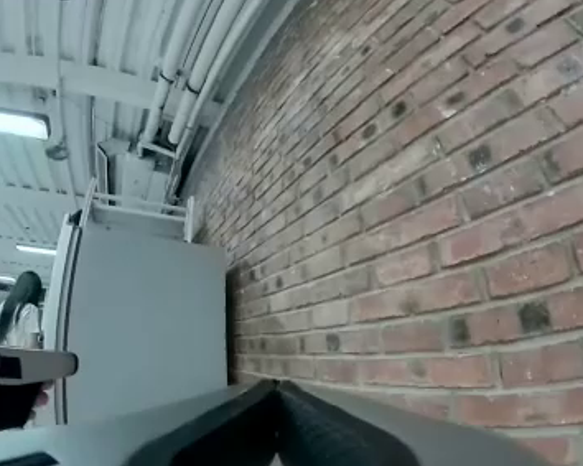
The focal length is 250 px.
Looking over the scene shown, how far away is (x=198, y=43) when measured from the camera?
3.704 ft

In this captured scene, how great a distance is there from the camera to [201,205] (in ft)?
5.270

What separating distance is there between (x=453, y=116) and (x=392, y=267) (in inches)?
11.15

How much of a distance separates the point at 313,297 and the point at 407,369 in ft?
0.886

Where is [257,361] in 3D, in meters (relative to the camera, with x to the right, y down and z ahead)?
(-0.106, 0.410, 0.719)

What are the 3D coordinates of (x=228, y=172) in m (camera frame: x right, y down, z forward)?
(-0.326, -0.321, 1.253)

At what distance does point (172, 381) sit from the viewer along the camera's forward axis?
0.613 meters

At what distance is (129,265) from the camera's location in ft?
2.200

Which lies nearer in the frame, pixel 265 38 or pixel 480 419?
pixel 480 419

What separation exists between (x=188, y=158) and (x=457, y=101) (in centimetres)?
228.1

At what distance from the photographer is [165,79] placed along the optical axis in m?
1.204

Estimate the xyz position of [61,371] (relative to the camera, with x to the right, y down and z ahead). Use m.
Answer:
(-0.195, 0.113, 0.140)

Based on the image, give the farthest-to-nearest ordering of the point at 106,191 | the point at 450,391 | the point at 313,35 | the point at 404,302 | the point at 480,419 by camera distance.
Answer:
the point at 106,191
the point at 313,35
the point at 404,302
the point at 450,391
the point at 480,419

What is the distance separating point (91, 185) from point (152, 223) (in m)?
0.428

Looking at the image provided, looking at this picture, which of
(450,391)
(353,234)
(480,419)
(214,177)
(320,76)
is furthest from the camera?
(214,177)

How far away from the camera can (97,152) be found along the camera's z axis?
1.817 m

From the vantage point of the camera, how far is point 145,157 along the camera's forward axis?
1.903 m

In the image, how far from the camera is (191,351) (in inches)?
27.00

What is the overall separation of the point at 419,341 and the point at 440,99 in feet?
1.378

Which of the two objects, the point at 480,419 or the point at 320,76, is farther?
the point at 320,76

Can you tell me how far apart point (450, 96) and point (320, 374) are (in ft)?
2.015

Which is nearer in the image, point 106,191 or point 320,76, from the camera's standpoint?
point 320,76

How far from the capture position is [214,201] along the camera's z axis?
4.421 ft
